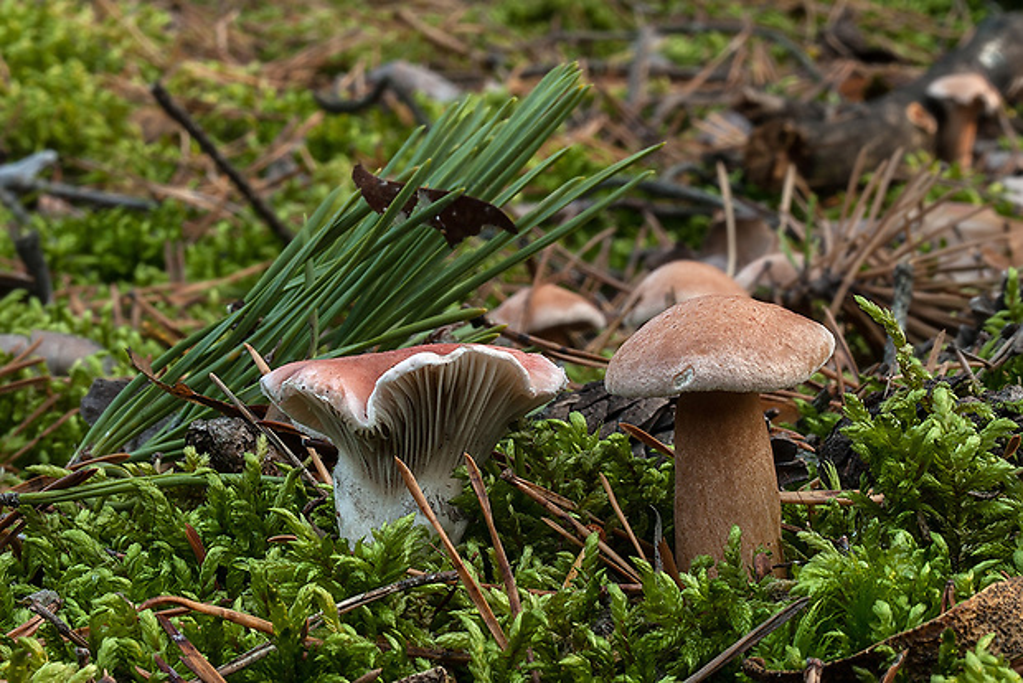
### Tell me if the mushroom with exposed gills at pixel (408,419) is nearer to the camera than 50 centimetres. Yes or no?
yes

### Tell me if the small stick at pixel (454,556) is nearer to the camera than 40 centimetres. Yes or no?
yes

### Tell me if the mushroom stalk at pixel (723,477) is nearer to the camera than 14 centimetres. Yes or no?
no

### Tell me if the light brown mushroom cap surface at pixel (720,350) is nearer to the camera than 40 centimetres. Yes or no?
yes

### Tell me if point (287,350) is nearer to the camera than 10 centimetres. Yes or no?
no

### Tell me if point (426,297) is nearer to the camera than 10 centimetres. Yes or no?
no

